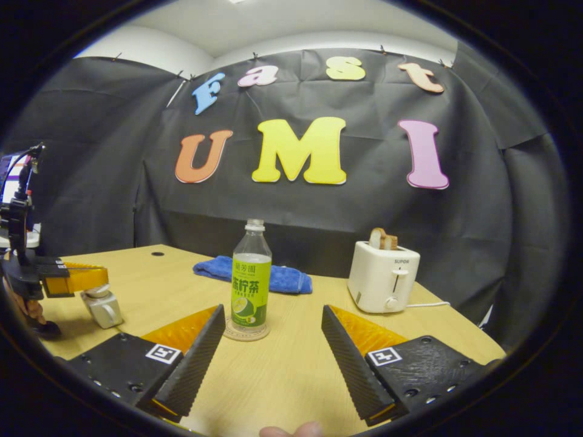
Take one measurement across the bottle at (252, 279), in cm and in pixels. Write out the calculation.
True size ≈ 5.8 cm
Edge pixels: (231, 278), (269, 281)
Size in pixels = √((269 − 231)² + (281 − 278)²) = 38 px
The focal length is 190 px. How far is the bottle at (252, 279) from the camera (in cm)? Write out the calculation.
Distance from the camera = focal length × true size / size in pixels = 190 × 5.8 / 38 = 29.0 cm
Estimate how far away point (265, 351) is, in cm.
23.4
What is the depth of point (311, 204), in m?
0.648
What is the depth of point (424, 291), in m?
0.449
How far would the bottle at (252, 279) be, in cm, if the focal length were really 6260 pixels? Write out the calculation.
Distance from the camera = focal length × true size / size in pixels = 6260 × 5.8 / 38 = 955.5 cm
